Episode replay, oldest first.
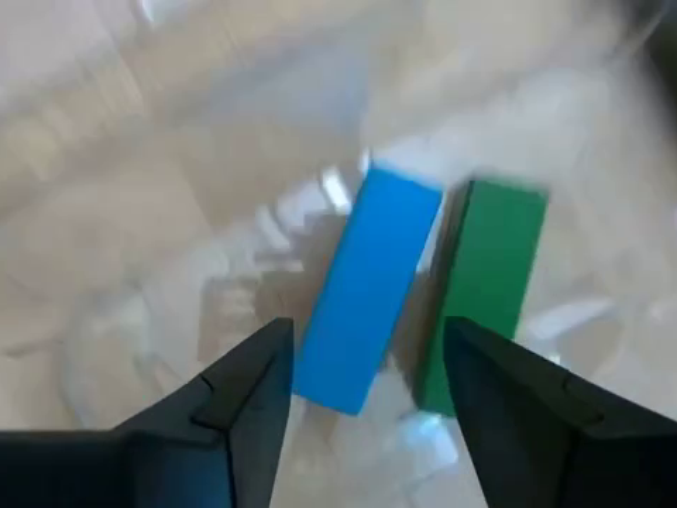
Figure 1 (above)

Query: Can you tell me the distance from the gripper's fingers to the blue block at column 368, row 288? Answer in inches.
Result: Distance is 1.3 inches.
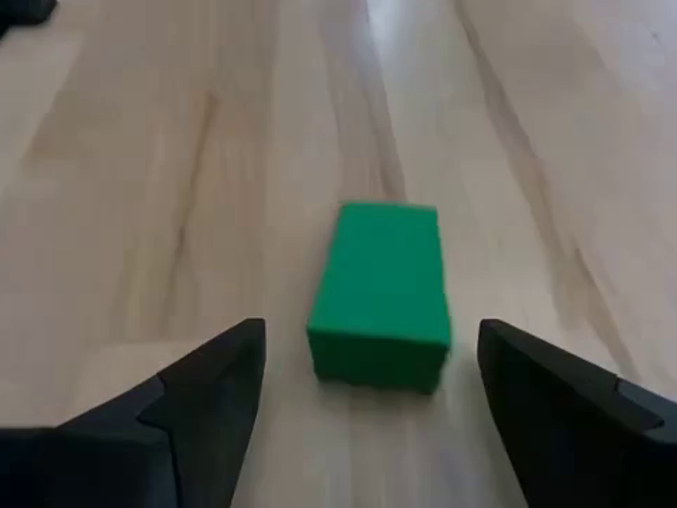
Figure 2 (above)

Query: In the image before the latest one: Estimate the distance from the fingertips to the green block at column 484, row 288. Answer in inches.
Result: Close to 1.9 inches.
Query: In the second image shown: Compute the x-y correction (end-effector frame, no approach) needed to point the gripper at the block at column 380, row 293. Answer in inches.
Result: Translate 0.0 inches right and 0.4 inches up.
